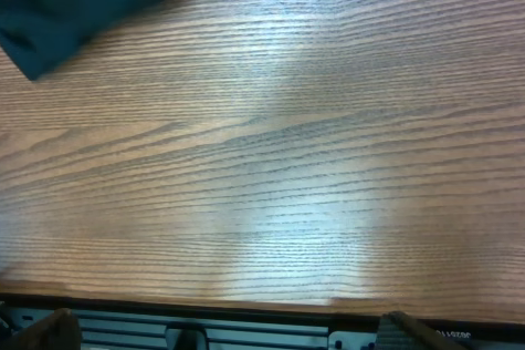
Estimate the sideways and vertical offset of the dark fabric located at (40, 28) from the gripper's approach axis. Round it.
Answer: 0.16m to the left, 0.08m up
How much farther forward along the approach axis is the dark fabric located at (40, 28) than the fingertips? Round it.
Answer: 0.26m
